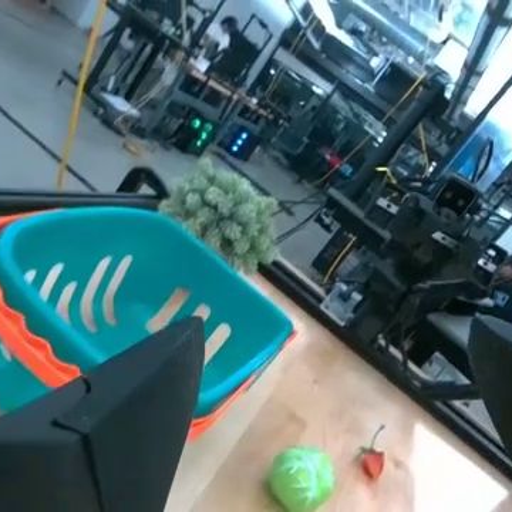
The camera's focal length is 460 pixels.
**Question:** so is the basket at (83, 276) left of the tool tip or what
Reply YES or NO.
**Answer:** YES

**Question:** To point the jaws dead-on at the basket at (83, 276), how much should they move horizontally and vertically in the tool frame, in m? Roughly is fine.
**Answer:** 0.18 m left; 0.08 m down

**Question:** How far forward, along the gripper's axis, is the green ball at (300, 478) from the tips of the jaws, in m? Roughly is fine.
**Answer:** approx. 0.17 m

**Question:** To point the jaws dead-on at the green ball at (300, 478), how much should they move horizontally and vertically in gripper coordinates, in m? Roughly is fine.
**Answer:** 0.01 m left; 0.21 m down

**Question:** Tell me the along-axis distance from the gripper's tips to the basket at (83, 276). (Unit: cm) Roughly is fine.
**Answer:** approx. 23 cm

